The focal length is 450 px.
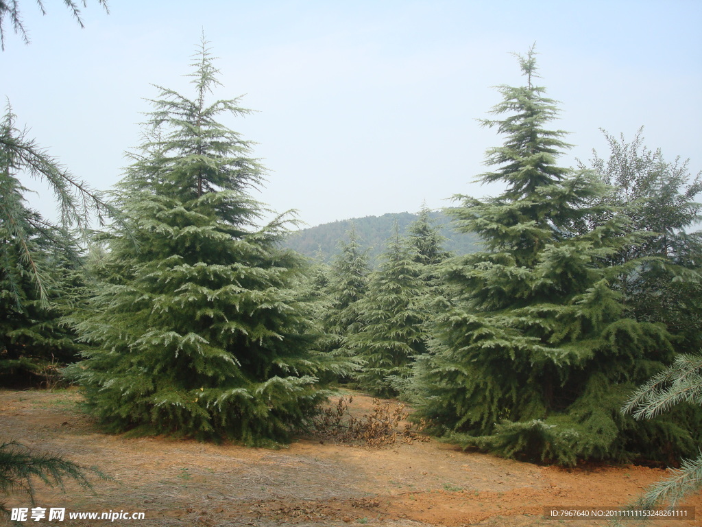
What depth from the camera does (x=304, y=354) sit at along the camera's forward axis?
870 cm

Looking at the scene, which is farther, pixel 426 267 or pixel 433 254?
pixel 433 254

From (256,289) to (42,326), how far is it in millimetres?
8002

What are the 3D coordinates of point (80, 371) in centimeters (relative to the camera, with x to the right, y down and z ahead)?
(-490, 196, 811)

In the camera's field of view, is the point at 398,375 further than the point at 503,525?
Yes

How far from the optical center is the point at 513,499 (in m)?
6.01

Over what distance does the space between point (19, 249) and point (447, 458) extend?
759cm

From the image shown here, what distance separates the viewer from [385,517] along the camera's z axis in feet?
16.5

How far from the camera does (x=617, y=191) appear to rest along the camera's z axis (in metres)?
9.95

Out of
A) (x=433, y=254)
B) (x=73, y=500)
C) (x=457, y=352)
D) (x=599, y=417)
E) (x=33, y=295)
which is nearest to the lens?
(x=73, y=500)

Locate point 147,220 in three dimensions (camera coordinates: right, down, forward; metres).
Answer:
(-3.59, -0.75, 7.86)

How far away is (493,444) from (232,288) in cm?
548

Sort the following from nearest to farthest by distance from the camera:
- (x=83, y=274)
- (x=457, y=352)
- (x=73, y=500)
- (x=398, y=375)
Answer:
1. (x=83, y=274)
2. (x=73, y=500)
3. (x=457, y=352)
4. (x=398, y=375)

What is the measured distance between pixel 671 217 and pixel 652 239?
1.73 feet

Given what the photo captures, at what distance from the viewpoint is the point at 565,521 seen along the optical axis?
5.29 metres

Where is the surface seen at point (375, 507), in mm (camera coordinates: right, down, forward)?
(294, 2940, 5395)

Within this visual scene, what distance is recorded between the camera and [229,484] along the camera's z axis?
5715mm

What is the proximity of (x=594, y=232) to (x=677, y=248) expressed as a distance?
187 cm

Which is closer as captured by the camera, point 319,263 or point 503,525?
point 503,525

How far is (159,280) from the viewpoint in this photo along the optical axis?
25.3 ft

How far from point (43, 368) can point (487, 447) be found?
468 inches

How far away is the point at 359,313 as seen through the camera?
61.6 ft

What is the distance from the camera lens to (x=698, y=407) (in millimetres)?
7320
